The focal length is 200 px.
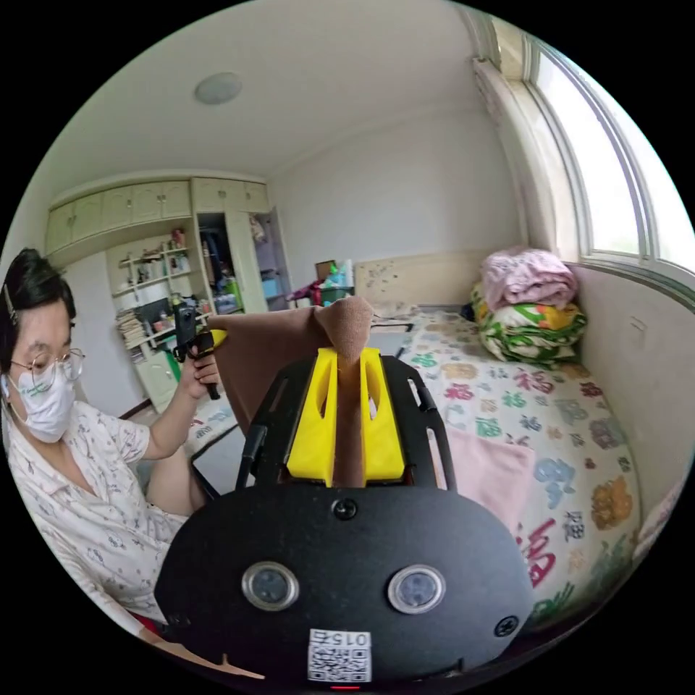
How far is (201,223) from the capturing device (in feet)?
7.50

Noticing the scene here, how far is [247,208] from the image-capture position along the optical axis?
2662 millimetres

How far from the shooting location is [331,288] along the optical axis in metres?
2.66

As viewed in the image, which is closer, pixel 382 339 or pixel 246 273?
pixel 382 339

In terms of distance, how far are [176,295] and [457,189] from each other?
401.6cm

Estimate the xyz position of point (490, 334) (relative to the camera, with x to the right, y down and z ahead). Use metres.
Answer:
(0.850, -0.110, 1.047)

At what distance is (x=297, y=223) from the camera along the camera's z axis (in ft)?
9.37

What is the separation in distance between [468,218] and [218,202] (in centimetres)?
344.8

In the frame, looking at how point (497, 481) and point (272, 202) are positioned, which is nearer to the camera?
point (497, 481)

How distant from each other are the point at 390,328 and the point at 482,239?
4.902 feet

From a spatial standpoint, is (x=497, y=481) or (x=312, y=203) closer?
(x=497, y=481)

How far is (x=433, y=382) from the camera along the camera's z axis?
3.282ft

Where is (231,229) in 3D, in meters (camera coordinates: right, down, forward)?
(-1.814, -1.902, 2.539)

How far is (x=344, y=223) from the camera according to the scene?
253.0 centimetres

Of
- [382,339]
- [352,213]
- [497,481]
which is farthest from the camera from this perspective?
[352,213]

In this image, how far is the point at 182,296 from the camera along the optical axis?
8.309ft

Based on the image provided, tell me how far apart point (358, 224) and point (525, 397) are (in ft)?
8.79

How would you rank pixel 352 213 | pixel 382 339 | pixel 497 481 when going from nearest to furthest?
pixel 497 481
pixel 382 339
pixel 352 213

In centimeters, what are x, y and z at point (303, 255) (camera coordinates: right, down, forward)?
(-71.6, -155.8, 304.9)

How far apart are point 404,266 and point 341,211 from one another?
121.6cm

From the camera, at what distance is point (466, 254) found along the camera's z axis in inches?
76.28

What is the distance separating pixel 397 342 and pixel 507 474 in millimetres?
1247

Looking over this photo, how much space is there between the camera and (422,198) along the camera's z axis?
1.92 metres
